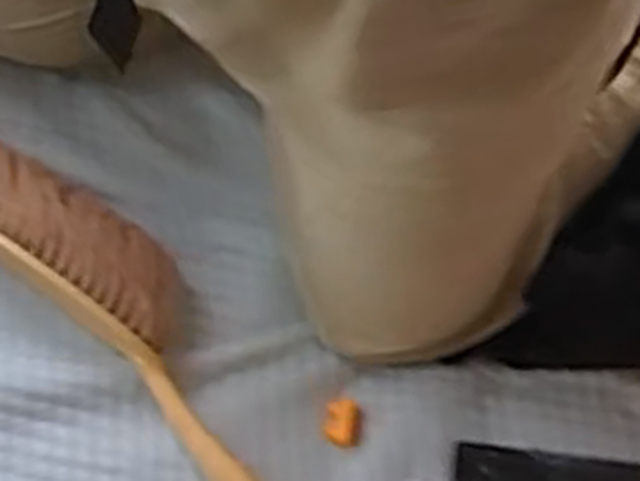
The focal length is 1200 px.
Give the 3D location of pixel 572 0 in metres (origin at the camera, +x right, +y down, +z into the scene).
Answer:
(0.104, -0.099, 0.499)

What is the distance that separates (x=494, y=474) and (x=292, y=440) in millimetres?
134

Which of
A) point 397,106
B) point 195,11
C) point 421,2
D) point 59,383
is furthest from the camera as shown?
point 59,383

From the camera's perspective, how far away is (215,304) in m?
0.828

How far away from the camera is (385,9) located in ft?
1.579

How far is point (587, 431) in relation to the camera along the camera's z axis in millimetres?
807

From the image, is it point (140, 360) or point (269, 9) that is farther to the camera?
point (140, 360)

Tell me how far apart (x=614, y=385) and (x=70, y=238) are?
0.375 m

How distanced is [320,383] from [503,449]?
0.129m

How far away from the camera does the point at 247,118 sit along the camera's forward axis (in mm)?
859

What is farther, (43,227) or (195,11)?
(43,227)

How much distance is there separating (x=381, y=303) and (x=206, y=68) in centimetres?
25.0

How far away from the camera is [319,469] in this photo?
78.9 cm

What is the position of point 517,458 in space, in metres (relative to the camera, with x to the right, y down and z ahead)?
(0.131, 0.145, 0.795)

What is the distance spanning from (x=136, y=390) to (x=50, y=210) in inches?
5.21

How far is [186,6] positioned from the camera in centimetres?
64.5

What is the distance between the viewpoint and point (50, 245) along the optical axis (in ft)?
2.526

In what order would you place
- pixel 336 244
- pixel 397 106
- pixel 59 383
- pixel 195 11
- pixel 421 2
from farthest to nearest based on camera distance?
1. pixel 59 383
2. pixel 336 244
3. pixel 195 11
4. pixel 397 106
5. pixel 421 2

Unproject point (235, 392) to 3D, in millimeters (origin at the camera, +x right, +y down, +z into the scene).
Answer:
(-57, 102, 803)

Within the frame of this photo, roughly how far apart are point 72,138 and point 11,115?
0.148 feet

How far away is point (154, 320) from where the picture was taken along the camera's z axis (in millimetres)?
774

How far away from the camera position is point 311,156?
2.188 ft

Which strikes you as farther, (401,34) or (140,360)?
(140,360)
